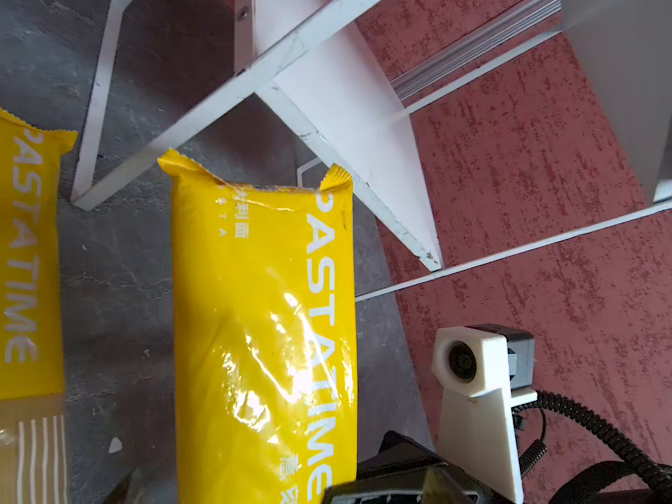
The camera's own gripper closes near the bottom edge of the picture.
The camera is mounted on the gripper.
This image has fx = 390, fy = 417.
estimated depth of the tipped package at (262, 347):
15.4 centimetres
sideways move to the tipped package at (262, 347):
Left by 0.9 centimetres
